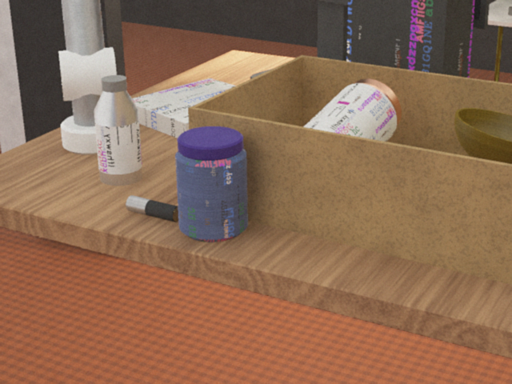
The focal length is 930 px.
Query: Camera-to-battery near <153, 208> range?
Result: about 104.2 centimeters
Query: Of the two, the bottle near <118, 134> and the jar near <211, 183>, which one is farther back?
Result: the bottle
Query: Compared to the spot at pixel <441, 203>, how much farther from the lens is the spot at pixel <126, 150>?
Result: about 22.1 centimeters
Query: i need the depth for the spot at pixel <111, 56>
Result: about 121.8 centimeters
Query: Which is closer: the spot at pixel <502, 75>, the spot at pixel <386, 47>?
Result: the spot at pixel <386, 47>
